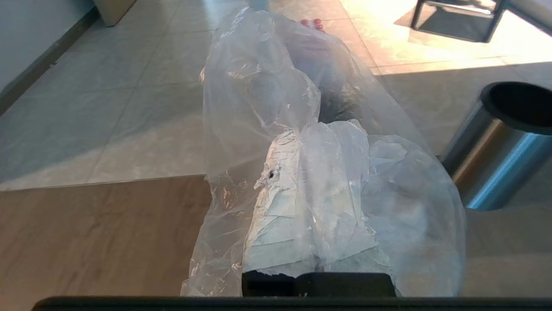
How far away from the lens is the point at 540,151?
0.657 metres

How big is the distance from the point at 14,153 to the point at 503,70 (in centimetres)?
219.9

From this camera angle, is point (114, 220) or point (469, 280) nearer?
point (469, 280)

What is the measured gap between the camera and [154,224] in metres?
0.866

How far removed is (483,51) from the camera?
1.450 meters

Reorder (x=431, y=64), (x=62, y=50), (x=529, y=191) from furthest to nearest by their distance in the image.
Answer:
(x=62, y=50) > (x=431, y=64) > (x=529, y=191)

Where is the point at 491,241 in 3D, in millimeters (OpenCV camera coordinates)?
(599, 230, 763)

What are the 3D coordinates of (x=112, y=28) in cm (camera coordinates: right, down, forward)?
(-115.7, -92.0, 195.7)

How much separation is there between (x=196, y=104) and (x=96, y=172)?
0.489m

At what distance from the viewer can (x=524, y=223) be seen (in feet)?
2.603

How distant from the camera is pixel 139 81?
4.738 ft

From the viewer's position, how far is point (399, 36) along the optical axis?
159.7 centimetres

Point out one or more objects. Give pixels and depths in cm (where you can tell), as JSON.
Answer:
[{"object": "round brushed-steel bin", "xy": [496, 142], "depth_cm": 69.2}, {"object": "crinkly clear plastic trash bag", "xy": [258, 108]}]

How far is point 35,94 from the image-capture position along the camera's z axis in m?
1.418

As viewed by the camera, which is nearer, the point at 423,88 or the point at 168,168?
the point at 168,168

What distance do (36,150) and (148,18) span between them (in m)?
1.341

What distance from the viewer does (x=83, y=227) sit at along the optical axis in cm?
87.4

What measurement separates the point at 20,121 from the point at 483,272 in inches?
73.07
